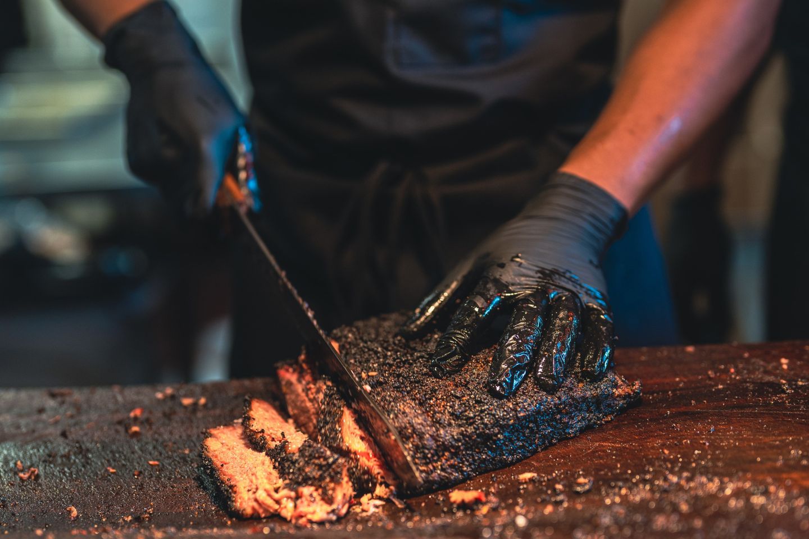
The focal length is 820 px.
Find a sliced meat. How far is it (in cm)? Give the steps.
Position in the image: (448, 407)
Opposite edges: (285, 393), (637, 400)
Span in the image = √((637 − 285)² + (400 − 393)²) = 352 px
Real span ≈ 25.6 cm
Distance from the camera = focal length × real span / span in the image = 820 × 25.6 / 352 = 59.6 cm
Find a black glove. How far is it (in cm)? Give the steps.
Position in the image: (534, 290)
Opposite edges: (443, 375), (607, 193)
Span in the image = √((607 − 443)² + (375 − 193)²) = 245 px
Real span ≈ 19.7 cm
Distance from the camera = focal length × real span / span in the image = 820 × 19.7 / 245 = 65.9 cm
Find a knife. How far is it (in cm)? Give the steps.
Position in the image: (307, 321)
Opposite edges: (226, 173), (411, 489)
Span in the image = √((411 − 226)² + (489 − 173)²) = 366 px
Real span ≈ 29.2 cm
Distance from the camera = focal length × real span / span in the image = 820 × 29.2 / 366 = 65.4 cm
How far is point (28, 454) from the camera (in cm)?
64.8
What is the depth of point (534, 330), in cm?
61.9
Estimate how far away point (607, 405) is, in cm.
62.0
